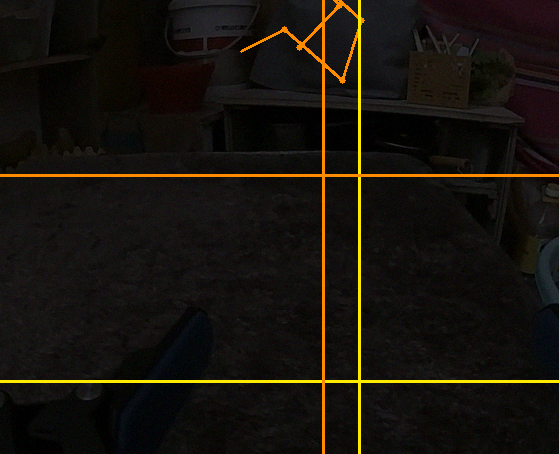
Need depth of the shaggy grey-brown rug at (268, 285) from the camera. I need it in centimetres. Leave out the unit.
31.4
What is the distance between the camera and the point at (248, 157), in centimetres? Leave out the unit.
63.3
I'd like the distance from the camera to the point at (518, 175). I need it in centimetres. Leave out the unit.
110.4
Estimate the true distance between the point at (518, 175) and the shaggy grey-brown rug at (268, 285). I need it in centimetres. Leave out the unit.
113.3
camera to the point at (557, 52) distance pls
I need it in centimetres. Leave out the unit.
97.6
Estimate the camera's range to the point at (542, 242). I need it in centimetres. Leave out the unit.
100.5
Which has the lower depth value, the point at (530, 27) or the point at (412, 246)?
point at (412, 246)
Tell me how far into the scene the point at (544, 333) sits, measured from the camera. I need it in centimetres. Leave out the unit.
8.9
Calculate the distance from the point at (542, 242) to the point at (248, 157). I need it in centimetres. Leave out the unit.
93.5
